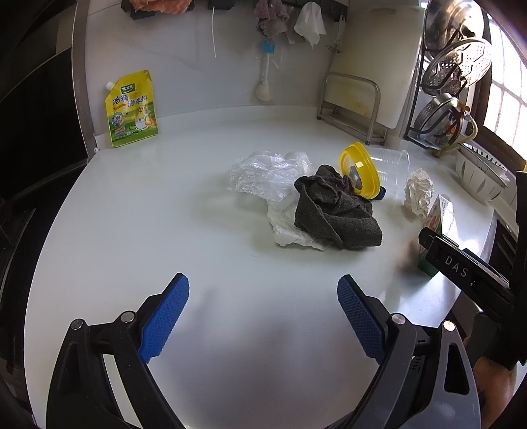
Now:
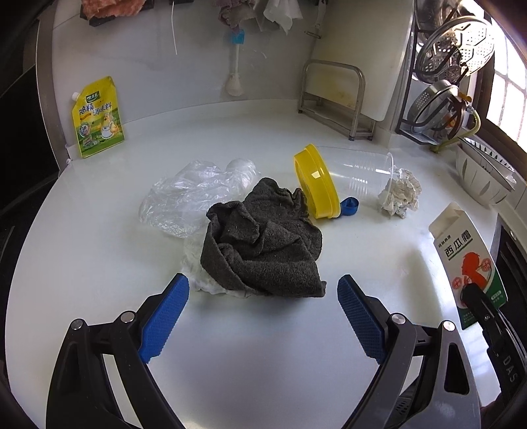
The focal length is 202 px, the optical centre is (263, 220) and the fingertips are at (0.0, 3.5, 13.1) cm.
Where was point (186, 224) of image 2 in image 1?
[278, 191]
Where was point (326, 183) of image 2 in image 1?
[371, 170]
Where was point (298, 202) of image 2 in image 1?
[347, 184]
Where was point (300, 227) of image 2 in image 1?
[356, 199]
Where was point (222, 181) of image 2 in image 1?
[292, 165]
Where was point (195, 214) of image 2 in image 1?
[282, 185]
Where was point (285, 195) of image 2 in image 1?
[340, 178]
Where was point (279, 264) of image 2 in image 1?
[354, 218]
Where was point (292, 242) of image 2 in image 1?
[355, 207]
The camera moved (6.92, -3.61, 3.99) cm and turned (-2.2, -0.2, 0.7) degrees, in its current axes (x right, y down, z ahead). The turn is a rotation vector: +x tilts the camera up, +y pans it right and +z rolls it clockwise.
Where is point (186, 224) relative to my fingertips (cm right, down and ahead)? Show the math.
Same point in image 1: (278, 191)
Lens distortion: small
With the camera's turn undone = (278, 191) rotated by (2.2, 0.2, -0.7) degrees = (278, 183)
Parallax in x = 278 - 186 = 92 px
Pixels from centre = 278 - 263 = 15 px
Depth = (focal length * move right - pixels from centre * move ahead) / parallax = (202 * 6.92 - 15 * 3.99) / 92 = (1397.84 - 59.85) / 92 = 1337.99 / 92 = 14.5 cm
Right of the camera: about -5.9 cm
Down from the camera: about 0.3 cm
Offset = (right, down, depth) - fingertips = (-5.9, 0.3, 14.5) - (0.0, 3.5, 13.1) = (-5.9, -3.2, 1.4) cm
Between the fingers? no
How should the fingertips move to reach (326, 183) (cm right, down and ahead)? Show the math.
Same point in image 1: (371, 170)
Lens distortion: too large to triangulate
Depth: about 15.5 cm
Right of the camera: about 5.0 cm
Down from the camera: about -3.0 cm
Offset = (right, down, depth) - fingertips = (5.0, -3.0, 15.5) - (0.0, 3.5, 13.1) = (5.0, -6.5, 2.4) cm
Between the fingers? no
